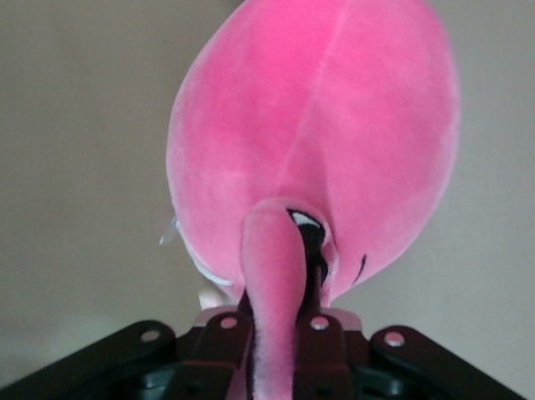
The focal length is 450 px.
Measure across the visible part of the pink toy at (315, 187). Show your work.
Real size ≈ 16.3 cm
Opposite edges: (181, 88), (403, 251)
Apparent size = √((403 − 181)² + (251 − 88)²) = 275 px
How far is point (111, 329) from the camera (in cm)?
66.8
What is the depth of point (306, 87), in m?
0.233
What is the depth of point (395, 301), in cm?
56.5
